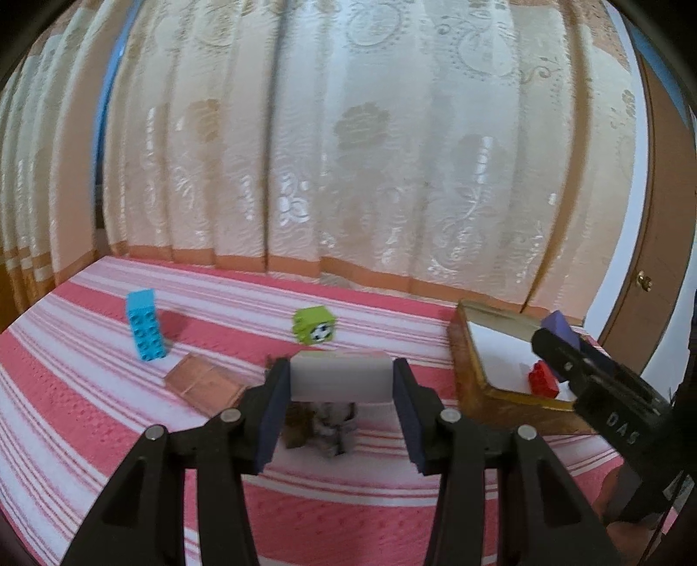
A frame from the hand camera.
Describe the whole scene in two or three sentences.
A black two-fingered gripper holds a pale block above a surface covered with a pink and white striped cloth. Several small objects sit on the cloth, including a bright blue brick, a green cube and a brownish block, with a gold-coloured box holding red and purple items on the right. Patterned cream curtains hang behind, and there is a brown door at the right.

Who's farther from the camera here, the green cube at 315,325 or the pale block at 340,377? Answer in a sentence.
Checking the green cube at 315,325 against the pale block at 340,377, the farther from the camera turns out to be the green cube.

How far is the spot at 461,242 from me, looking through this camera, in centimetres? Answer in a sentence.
The spot at 461,242 has a depth from the camera of 40.5 cm.

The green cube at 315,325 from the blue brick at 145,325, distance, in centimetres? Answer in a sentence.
From the green cube at 315,325 to the blue brick at 145,325 it is 18.3 cm.

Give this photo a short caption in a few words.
Gripper holding a block over a striped cloth

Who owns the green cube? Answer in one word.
Unknown

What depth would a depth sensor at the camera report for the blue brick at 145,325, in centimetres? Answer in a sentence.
The blue brick at 145,325 appears at a camera distance of 20.6 cm.

